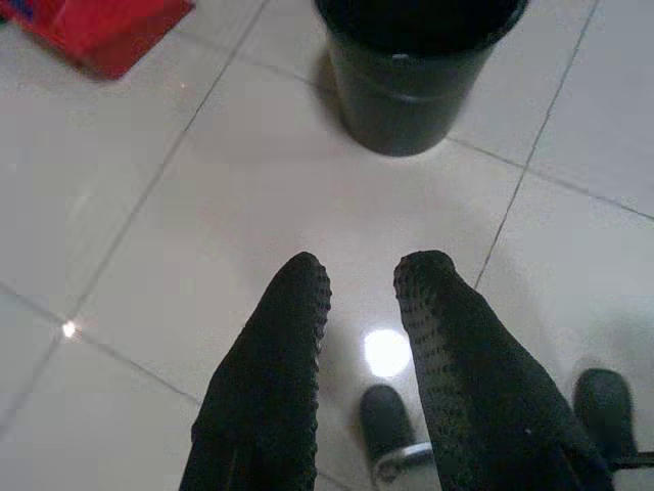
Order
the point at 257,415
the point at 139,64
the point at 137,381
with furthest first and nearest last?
the point at 139,64
the point at 137,381
the point at 257,415

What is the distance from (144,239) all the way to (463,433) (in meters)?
0.70

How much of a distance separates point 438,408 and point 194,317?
2.035 ft

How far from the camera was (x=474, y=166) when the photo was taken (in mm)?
669

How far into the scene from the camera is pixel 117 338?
2.128 ft

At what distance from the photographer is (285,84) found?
734 millimetres

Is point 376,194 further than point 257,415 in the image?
Yes

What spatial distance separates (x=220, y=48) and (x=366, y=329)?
574mm

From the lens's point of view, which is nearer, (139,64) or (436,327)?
(436,327)

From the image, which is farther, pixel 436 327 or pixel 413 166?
pixel 413 166

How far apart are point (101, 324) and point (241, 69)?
0.50 m

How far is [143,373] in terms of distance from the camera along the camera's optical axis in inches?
24.73

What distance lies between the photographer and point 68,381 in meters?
0.64

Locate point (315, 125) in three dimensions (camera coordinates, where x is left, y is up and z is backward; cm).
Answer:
(2.1, 20.9, -71.1)

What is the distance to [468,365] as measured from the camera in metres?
0.06

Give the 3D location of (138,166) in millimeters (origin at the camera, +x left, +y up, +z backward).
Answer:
(332, 141, -724)

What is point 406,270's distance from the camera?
90 millimetres

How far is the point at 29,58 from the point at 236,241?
592 mm

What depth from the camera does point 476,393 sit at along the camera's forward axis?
2.42 inches

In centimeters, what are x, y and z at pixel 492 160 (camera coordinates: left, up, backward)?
(-26.8, 14.1, -67.1)

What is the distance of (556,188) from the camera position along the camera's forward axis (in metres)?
0.66

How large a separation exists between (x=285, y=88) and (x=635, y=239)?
0.62 m

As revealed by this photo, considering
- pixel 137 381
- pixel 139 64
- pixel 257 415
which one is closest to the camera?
pixel 257 415
